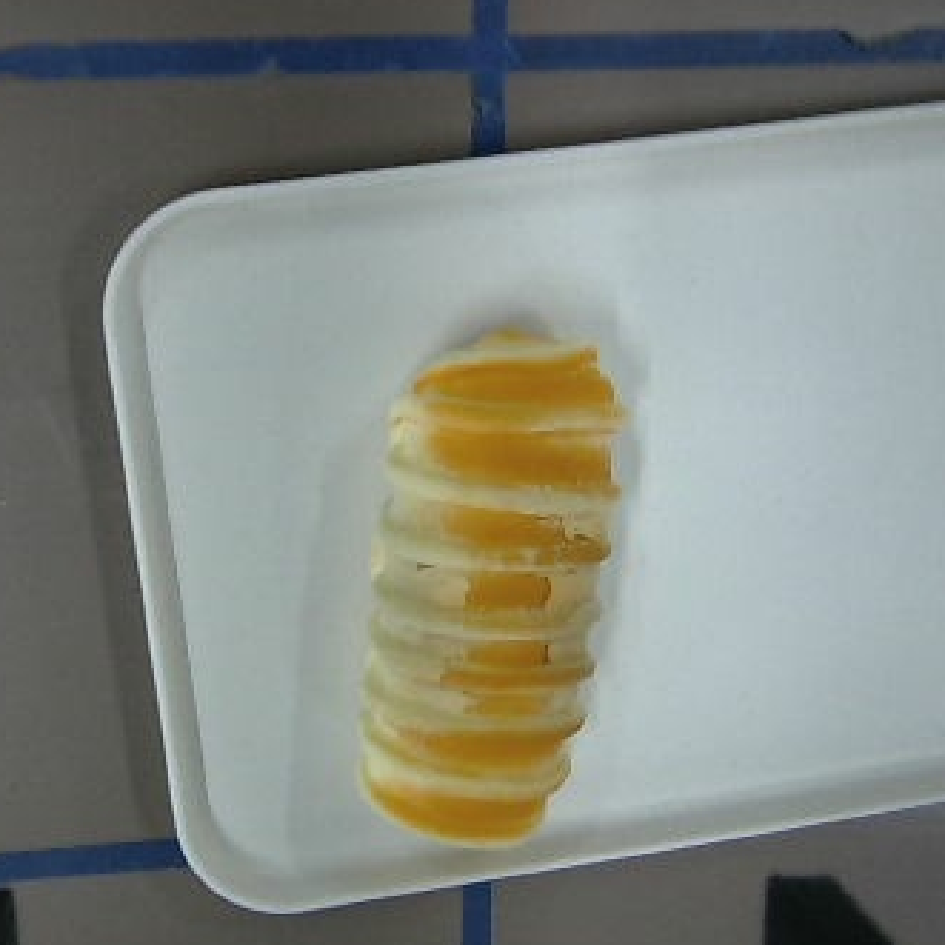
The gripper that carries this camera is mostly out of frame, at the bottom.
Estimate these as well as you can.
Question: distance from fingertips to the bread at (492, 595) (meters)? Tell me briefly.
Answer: About 0.208 m.

